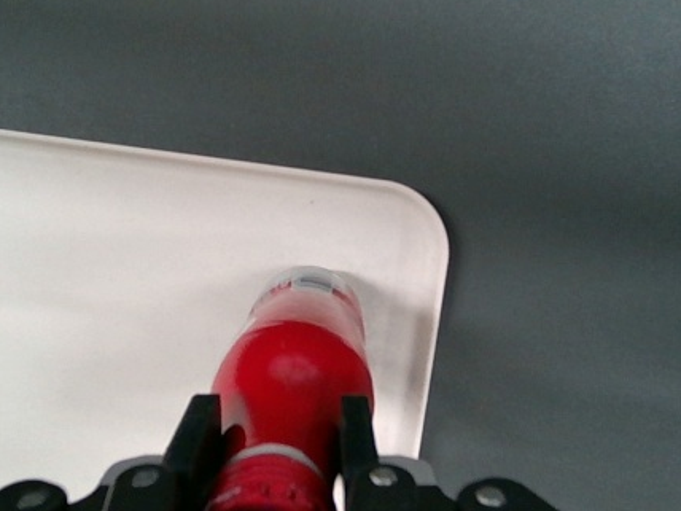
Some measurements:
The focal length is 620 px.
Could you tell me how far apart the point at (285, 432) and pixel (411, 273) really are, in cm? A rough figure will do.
roughly 18 cm
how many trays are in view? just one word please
one
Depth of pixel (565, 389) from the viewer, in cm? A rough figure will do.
Pixel (565, 389) sits about 32 cm away.
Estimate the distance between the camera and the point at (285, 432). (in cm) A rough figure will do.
Depth: 14 cm.
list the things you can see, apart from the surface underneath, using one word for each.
bottle, tray, gripper
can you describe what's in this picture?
a black gripper is holding a red bottle over a white tray that sits on a dark grey surface.
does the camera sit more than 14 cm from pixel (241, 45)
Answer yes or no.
Yes.
